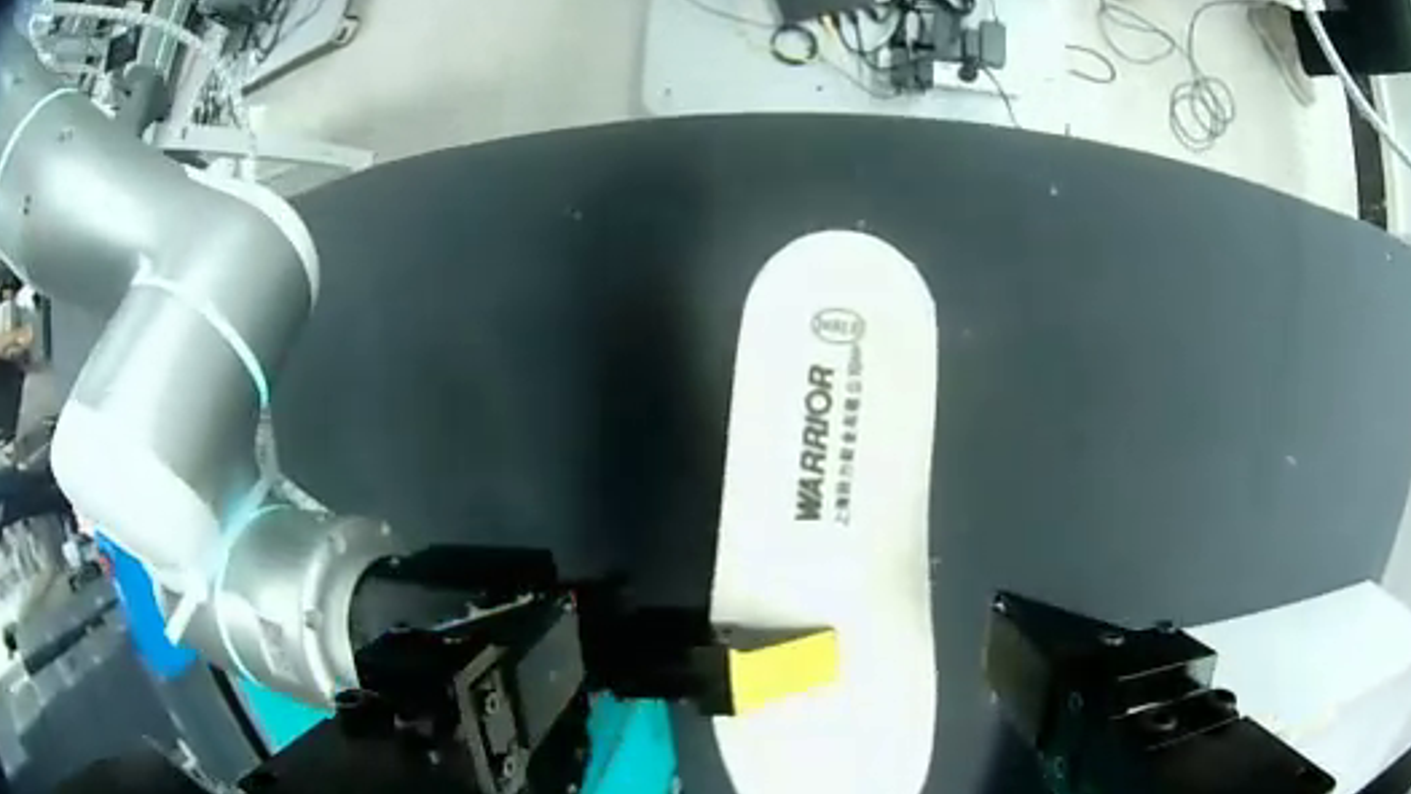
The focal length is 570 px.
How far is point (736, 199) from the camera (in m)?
0.323
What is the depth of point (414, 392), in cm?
37.2
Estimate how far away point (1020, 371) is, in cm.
33.0
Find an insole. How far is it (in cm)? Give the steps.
Location: (832, 473)
Edges: (717, 541), (929, 541)
Apparent span = 929 - 717 = 212 px
True span ≈ 7.1 cm
Depth = focal length × true span / apparent span = 570 × 7.1 / 212 = 19.1 cm
